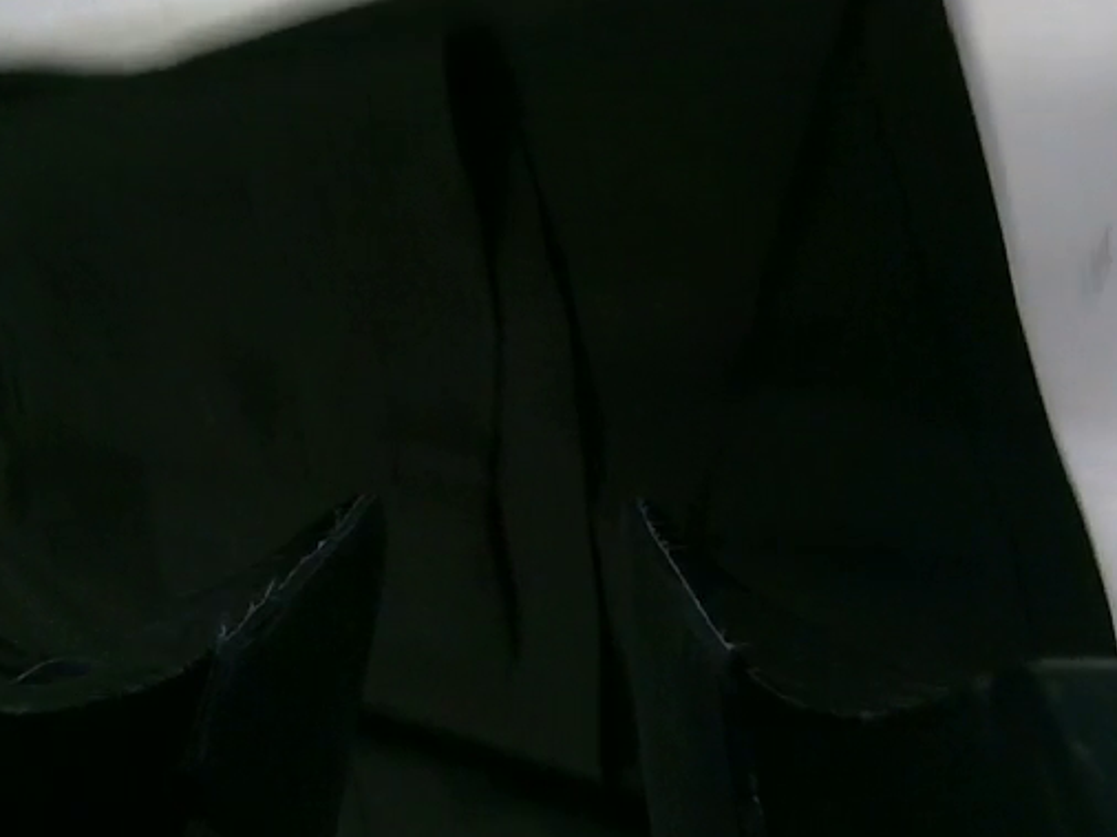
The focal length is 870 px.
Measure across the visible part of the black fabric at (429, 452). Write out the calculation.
Real size ≈ 17.9 cm
Edges: (364, 10), (472, 737)
Size in the image = √((472 - 364)² + (737 - 10)²) = 735 px
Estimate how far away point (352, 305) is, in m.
0.196
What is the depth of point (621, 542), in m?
0.188
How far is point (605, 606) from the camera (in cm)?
19.7
